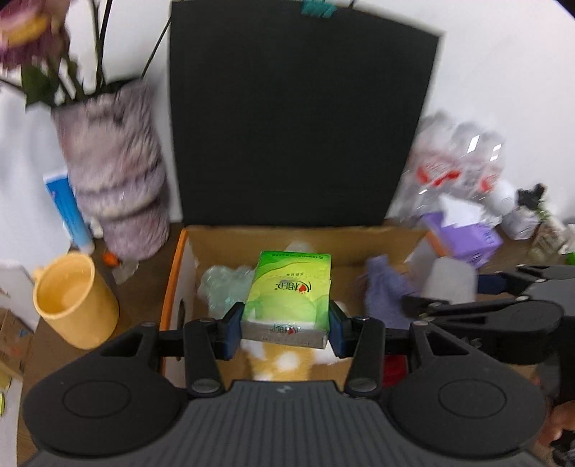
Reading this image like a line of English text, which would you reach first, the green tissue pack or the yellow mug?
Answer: The yellow mug.
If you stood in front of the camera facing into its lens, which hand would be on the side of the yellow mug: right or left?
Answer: Right.
